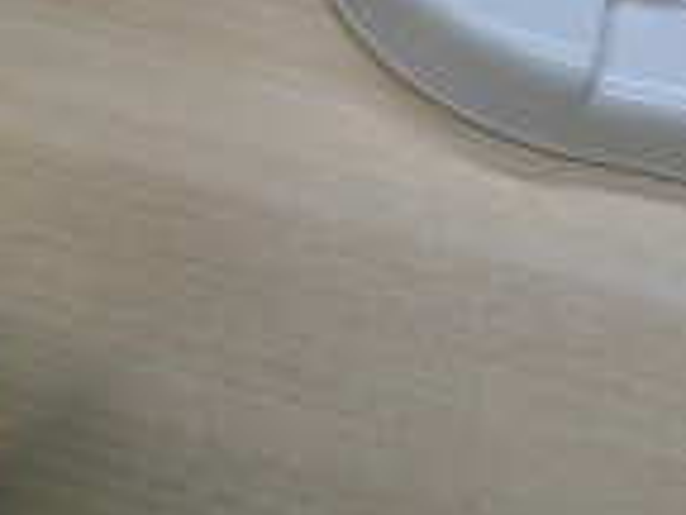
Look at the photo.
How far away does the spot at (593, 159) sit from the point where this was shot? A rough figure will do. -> 4 in.
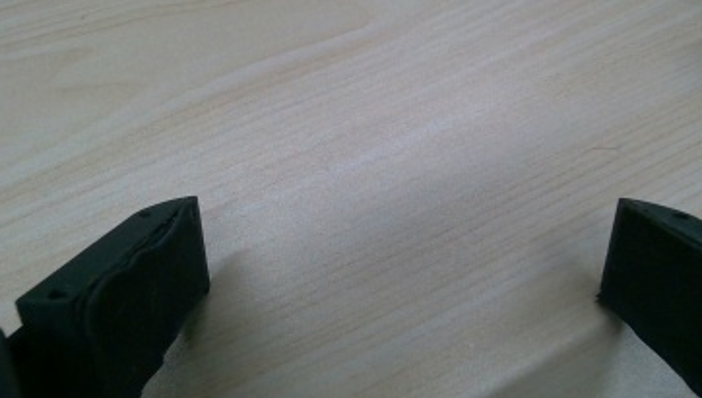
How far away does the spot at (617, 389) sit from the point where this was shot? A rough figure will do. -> 3 in.
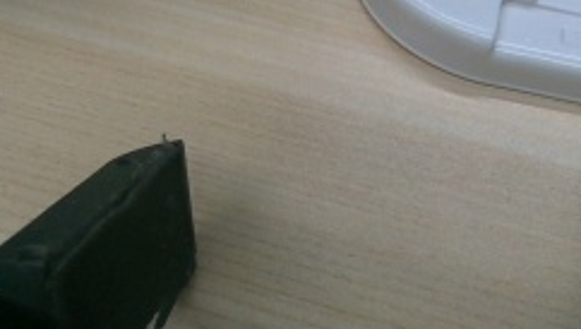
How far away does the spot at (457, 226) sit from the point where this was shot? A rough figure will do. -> 4 in.
